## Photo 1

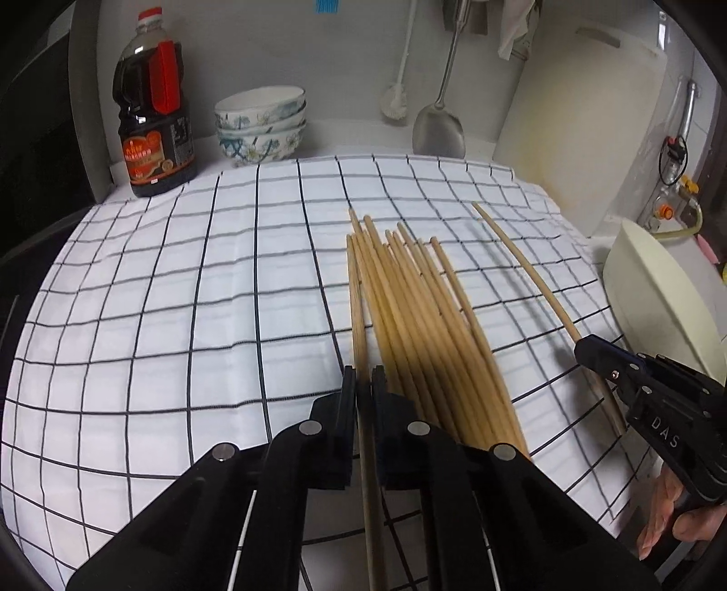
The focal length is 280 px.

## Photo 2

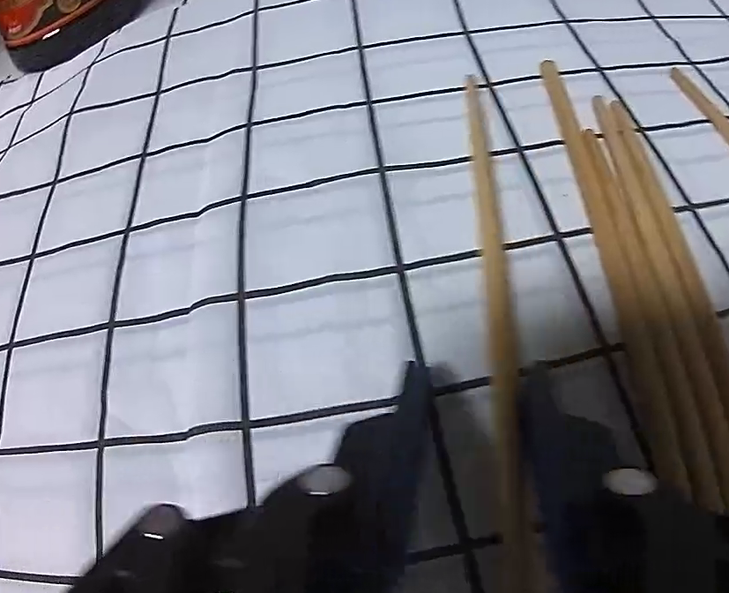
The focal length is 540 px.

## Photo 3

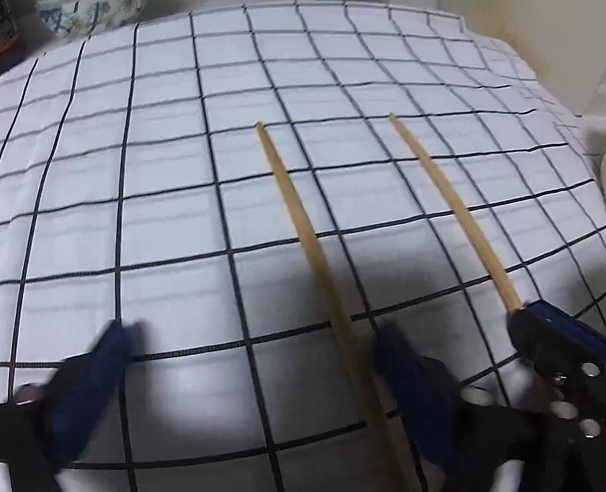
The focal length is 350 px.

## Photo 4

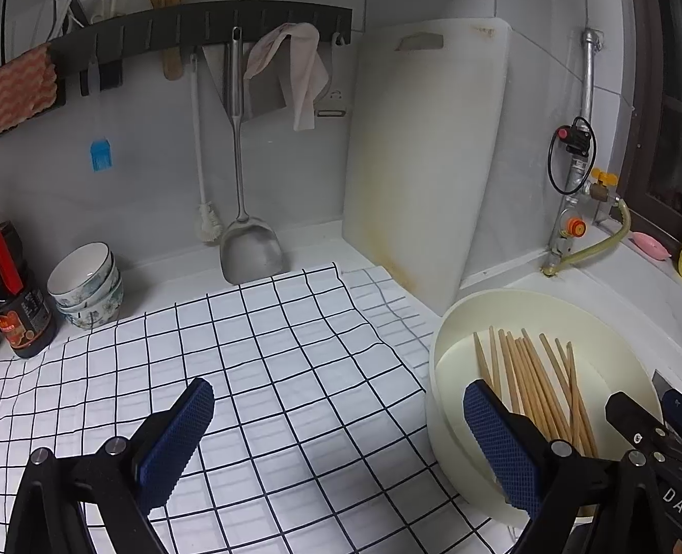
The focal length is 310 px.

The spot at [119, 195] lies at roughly 36.9 cm from the camera.
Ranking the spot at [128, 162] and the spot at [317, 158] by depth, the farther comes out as the spot at [317, 158].
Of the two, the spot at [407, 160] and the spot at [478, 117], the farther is the spot at [407, 160].
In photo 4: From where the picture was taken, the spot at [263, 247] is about 43.6 cm away.
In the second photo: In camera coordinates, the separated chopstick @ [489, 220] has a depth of 15.5 cm.
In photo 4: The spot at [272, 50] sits 31.1 cm from the camera.
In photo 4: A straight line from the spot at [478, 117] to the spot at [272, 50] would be 26.1 cm long.
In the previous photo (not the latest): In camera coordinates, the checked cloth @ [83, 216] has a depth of 13.5 cm.
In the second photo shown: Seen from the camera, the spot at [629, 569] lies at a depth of 6.1 cm.
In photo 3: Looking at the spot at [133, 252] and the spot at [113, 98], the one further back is the spot at [113, 98].
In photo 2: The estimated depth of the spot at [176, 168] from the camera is 19.1 cm.
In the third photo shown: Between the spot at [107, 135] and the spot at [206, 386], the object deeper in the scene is the spot at [107, 135].
